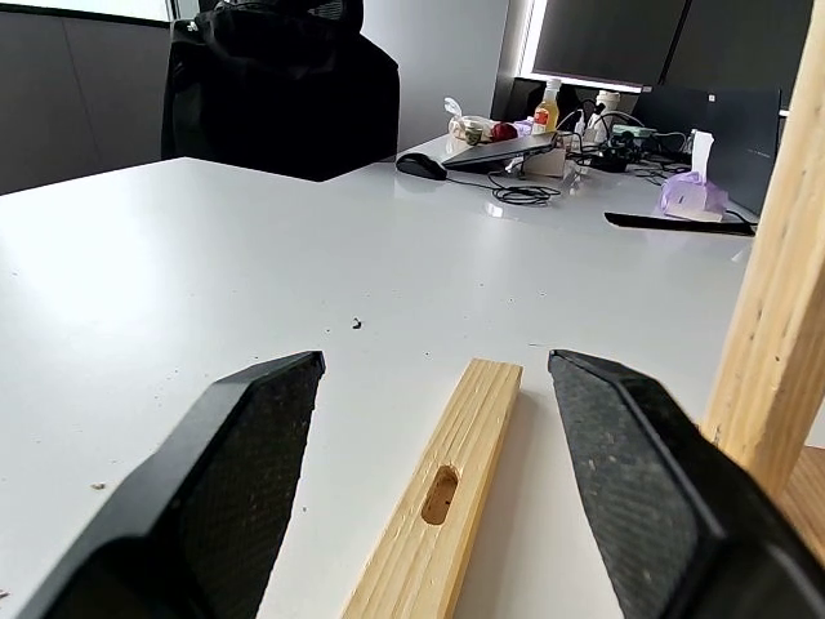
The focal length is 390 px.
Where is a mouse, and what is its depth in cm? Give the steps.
Location: (417, 164)
Edge pixels: (398, 159), (447, 171)
Size in the image = sqrt((447 - 398)^2 + (171 - 159)^2) = 50 px
Real size ≈ 10.1 cm
Distance = focal length * real size / size in the image = 390 * 10.1 / 50 = 78.8 cm
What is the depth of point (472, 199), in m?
0.68
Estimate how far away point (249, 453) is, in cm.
6.6
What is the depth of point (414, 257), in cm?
42.8
